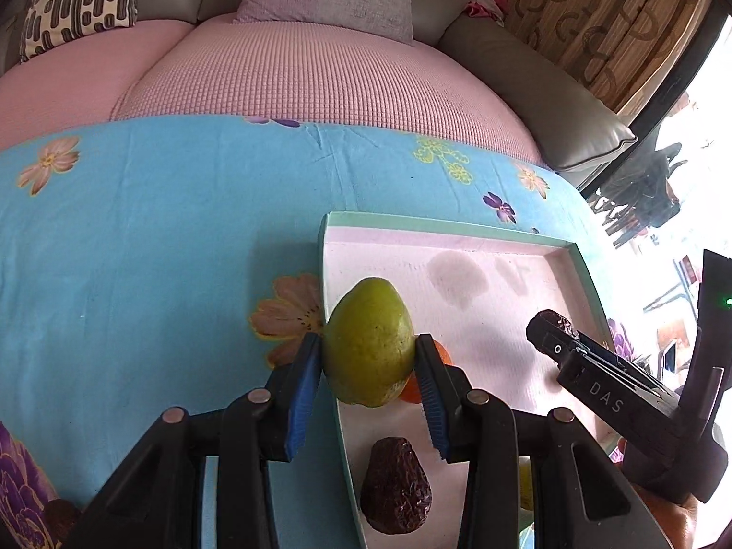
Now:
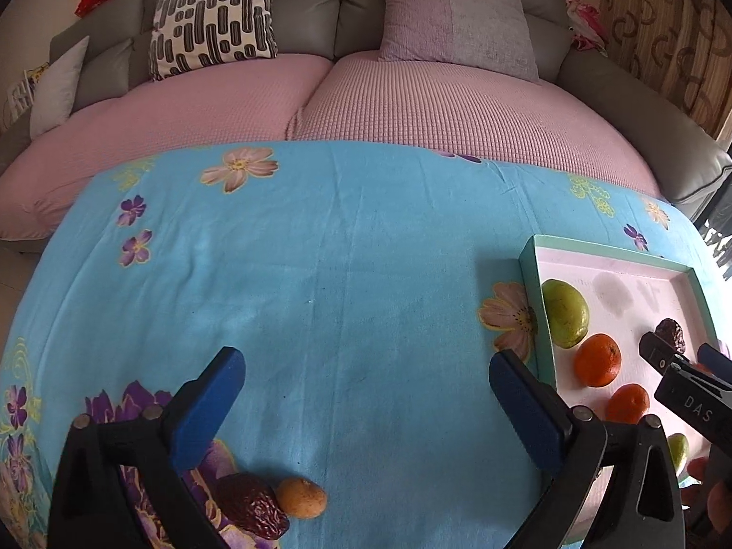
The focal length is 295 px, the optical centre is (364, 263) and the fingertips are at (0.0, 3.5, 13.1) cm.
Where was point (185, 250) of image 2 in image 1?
out of view
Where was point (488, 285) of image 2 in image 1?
[268, 280]
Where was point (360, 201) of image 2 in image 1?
[141, 188]
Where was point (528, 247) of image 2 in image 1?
[322, 228]
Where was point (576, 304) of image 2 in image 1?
[385, 303]
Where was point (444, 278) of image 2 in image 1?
[217, 275]
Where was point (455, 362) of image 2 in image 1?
[217, 383]
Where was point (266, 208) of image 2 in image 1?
[60, 209]
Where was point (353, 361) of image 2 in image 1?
[116, 382]
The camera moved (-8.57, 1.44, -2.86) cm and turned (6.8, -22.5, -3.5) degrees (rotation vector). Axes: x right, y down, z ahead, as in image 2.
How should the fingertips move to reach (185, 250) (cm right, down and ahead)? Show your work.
In image 1: out of view, so can't triangulate
Estimated depth ≈ 22.5 cm
Right of the camera ≈ -15.8 cm
Down from the camera ≈ -1.2 cm
From the fingertips = (right, down, depth) − fingertips = (-15.8, -1.2, 22.5) − (0.0, 3.5, 13.1) = (-15.8, -4.7, 9.4) cm
If I closed now, would that point be between the fingertips? no
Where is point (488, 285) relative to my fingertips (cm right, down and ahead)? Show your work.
In image 1: (268, 280)
Lens distortion: too large to triangulate
Estimated depth ≈ 21.7 cm
Right of the camera ≈ 9.7 cm
Down from the camera ≈ 1.7 cm
From the fingertips = (right, down, depth) − fingertips = (9.7, 1.7, 21.7) − (0.0, 3.5, 13.1) = (9.7, -1.8, 8.6) cm
If I closed now, would that point be between the fingertips? no
